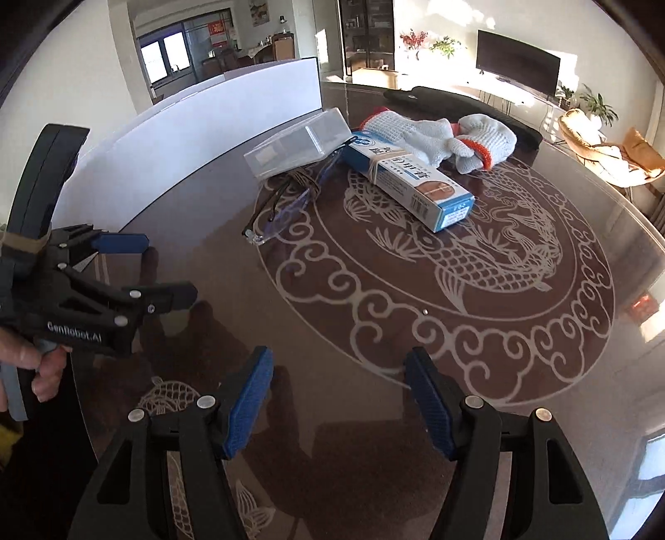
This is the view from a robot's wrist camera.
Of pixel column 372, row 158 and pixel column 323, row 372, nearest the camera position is pixel column 323, row 372.
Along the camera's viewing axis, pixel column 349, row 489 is four inches out.
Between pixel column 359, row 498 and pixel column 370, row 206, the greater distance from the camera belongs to pixel column 370, row 206.
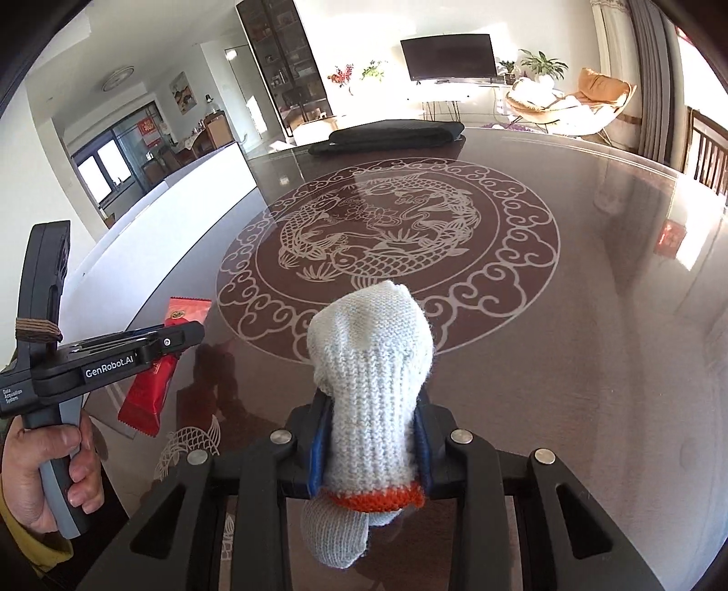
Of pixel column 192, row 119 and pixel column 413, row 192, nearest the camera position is pixel column 413, row 192.
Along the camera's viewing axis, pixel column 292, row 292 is nine inches out.
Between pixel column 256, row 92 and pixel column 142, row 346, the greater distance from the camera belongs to pixel column 256, row 92.
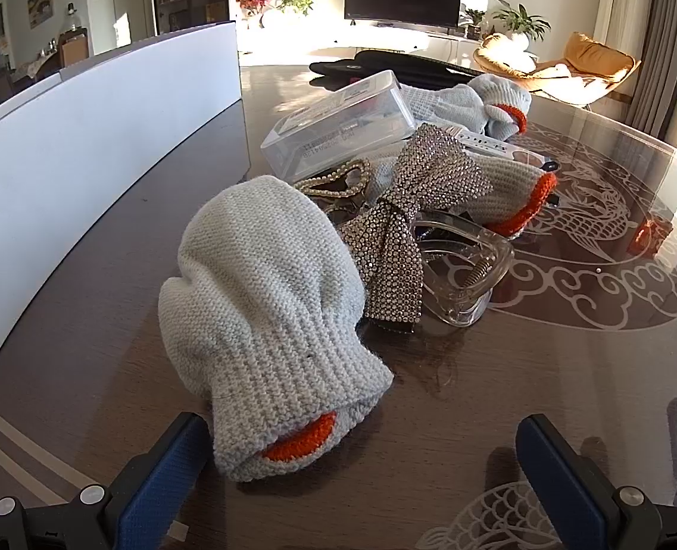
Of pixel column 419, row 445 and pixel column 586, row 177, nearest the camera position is pixel column 419, row 445.
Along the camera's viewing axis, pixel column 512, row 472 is four inches out.
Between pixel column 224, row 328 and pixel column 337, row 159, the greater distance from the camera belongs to pixel column 337, row 159.
